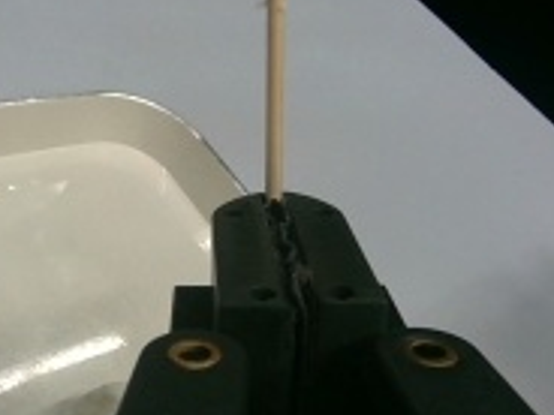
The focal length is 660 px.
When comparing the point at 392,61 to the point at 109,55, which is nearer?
the point at 109,55

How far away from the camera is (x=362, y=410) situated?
0.081 m

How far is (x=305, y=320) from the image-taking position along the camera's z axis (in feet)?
0.271

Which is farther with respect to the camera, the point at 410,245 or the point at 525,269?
the point at 525,269

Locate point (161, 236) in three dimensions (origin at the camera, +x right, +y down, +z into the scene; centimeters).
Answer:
(-4.0, 1.0, 22.1)

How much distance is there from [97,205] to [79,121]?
3.2cm

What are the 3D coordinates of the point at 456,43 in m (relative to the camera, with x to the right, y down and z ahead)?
(0.130, -0.121, 0.501)

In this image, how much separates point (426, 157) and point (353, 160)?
0.056 metres

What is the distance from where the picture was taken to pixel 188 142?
238mm

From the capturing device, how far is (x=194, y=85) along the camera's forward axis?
0.295 m

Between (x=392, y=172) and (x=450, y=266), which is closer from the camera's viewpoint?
(x=450, y=266)

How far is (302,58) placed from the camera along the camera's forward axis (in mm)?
365

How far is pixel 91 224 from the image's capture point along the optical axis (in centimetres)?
20.9

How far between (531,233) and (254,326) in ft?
1.012

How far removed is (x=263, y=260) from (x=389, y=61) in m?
0.351

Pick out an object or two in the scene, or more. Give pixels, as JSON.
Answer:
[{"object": "thin wooden skewer", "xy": [272, 34]}]

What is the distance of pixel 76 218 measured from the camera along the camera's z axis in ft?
0.681

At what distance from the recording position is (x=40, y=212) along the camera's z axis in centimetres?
20.1
